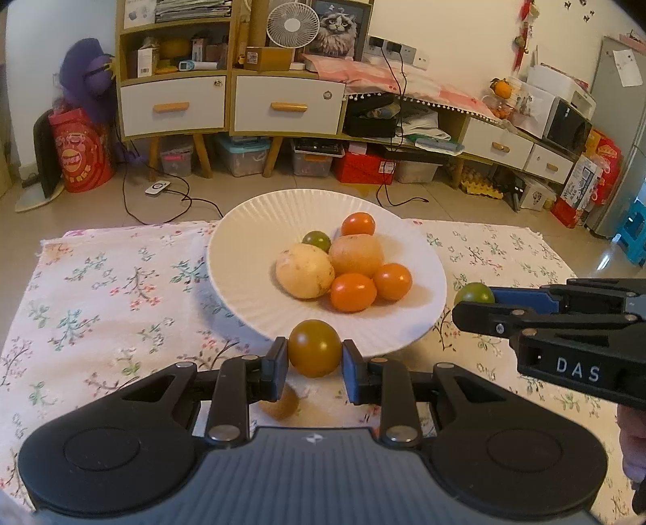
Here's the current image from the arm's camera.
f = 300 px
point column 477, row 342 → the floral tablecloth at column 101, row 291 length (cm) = 36.1
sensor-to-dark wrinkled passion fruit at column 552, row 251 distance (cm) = Not visible
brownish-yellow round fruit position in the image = column 314, row 347
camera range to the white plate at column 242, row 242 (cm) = 26.7
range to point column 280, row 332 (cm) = 19.7
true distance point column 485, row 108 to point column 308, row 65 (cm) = 78.2
